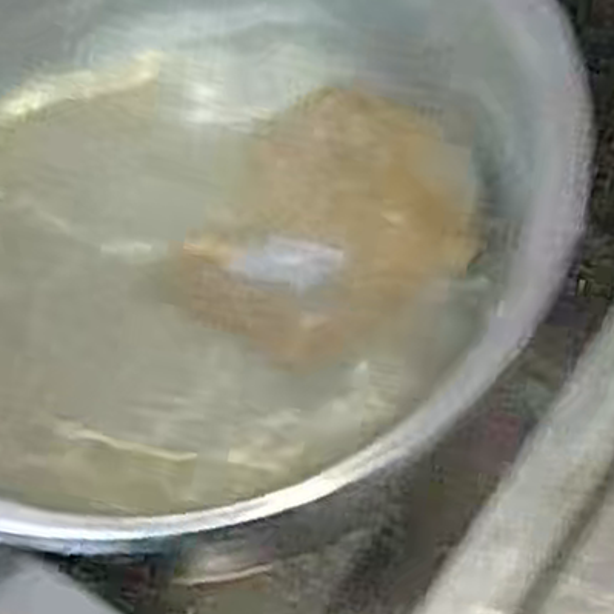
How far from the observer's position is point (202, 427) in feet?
2.491

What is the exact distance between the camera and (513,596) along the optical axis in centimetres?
57.5

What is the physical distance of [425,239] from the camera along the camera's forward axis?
0.777m

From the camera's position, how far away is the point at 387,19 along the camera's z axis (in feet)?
2.511

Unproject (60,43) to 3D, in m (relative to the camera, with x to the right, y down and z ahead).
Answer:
(-0.151, -0.160, 0.775)

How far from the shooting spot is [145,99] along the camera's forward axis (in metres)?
0.799

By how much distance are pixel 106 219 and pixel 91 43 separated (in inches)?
4.32

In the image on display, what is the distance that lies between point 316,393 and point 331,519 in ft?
0.525

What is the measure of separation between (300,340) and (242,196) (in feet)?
0.358

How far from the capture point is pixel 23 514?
1.994 ft

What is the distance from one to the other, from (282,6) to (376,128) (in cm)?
9.4

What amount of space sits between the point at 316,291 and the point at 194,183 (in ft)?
0.382

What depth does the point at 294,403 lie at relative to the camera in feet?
2.527

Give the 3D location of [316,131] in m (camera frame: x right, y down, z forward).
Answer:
(0.006, -0.111, 0.793)

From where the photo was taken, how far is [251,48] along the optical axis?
2.592 feet

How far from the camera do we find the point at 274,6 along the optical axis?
2.561ft

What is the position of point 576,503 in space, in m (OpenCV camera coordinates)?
(0.135, 0.098, 0.591)
